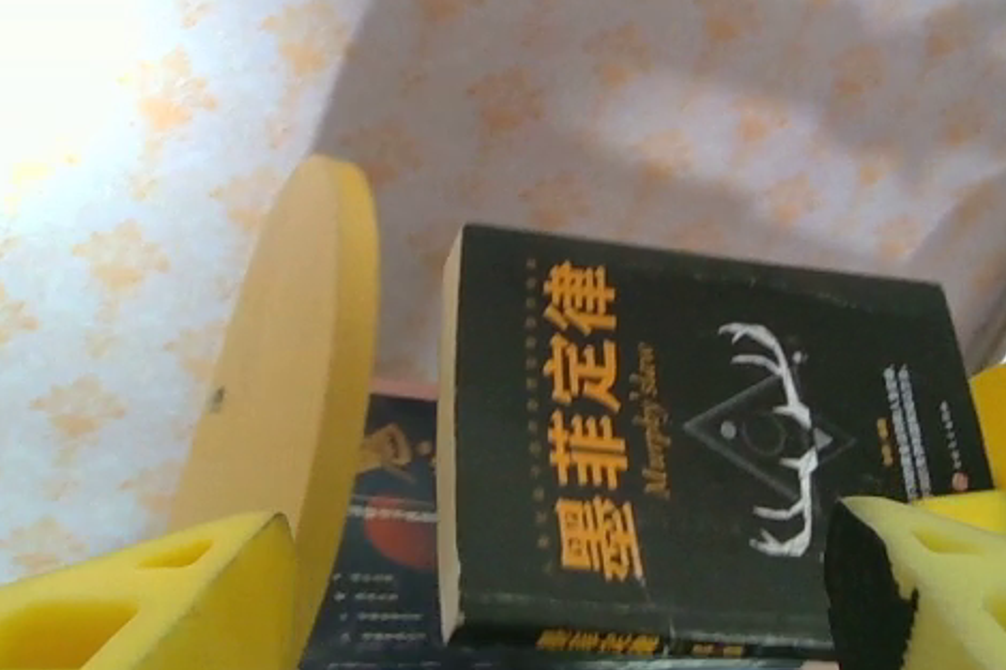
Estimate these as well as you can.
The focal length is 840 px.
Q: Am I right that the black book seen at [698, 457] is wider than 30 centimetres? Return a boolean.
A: False
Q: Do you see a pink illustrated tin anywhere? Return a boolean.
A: False
